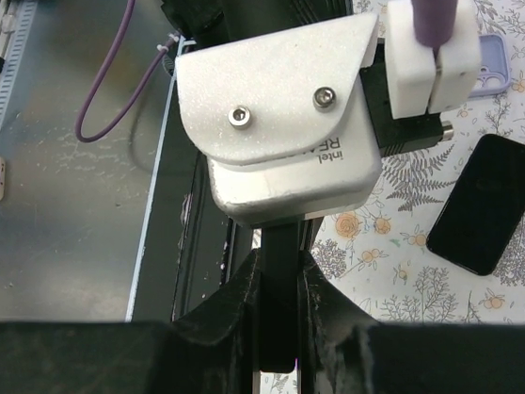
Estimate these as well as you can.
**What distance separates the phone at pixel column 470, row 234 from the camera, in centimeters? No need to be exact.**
The z-distance from the camera to the phone at pixel column 470, row 234 is 38 cm.

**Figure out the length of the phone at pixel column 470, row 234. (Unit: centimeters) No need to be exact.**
The overall length of the phone at pixel column 470, row 234 works out to 15 cm.

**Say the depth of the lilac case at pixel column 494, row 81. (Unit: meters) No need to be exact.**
Looking through the camera, the lilac case at pixel column 494, row 81 is about 0.42 m away.

